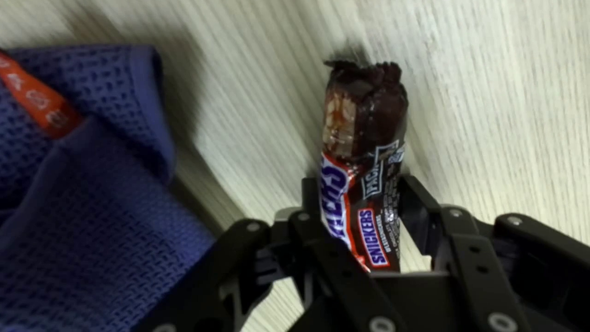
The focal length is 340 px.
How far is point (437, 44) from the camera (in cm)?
13.9
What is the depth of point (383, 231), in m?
0.157
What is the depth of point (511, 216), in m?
0.123
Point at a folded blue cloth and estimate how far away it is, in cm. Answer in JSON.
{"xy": [120, 222], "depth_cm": 14.6}
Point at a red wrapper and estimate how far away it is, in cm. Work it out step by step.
Position in the image: (38, 99)
Edges: (20, 105), (44, 83)
Apparent span = √((44 - 20)² + (105 - 83)²) = 33 px
Real span ≈ 1.2 cm
Distance = focal length × real span / apparent span = 340 × 1.2 / 33 = 12.4 cm
